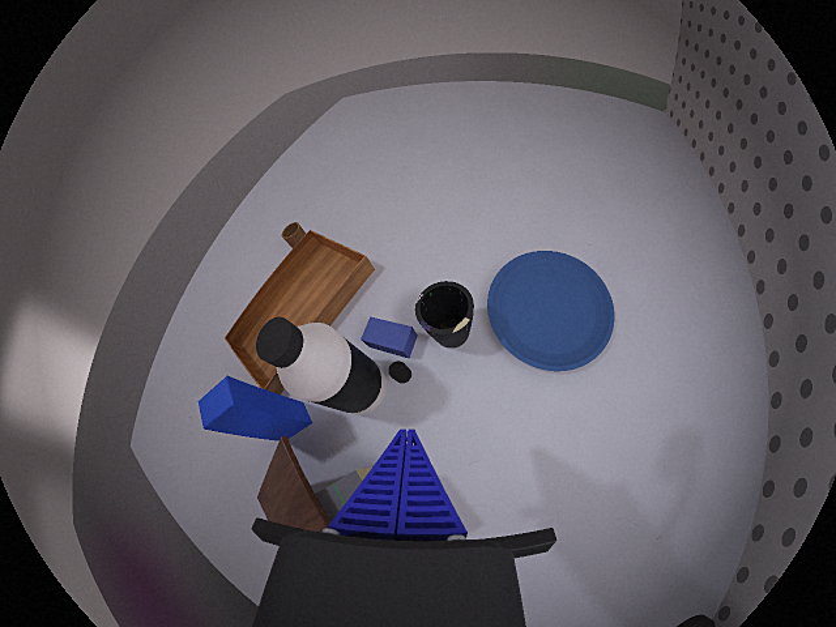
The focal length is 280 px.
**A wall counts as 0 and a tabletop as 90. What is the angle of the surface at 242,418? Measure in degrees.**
0

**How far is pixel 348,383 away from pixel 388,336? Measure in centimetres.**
7.9

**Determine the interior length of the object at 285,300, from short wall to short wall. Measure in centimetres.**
18.8

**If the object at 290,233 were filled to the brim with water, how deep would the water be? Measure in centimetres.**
2.7

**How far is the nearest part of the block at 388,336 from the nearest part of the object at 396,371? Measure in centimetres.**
0.8

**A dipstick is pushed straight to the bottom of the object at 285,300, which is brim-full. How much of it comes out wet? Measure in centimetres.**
2.6

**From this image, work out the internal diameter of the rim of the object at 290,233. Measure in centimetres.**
2.7

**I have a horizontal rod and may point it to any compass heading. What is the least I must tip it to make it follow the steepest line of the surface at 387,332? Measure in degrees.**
0

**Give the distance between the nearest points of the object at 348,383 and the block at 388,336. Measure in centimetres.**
1.3

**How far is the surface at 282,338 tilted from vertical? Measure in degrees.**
89

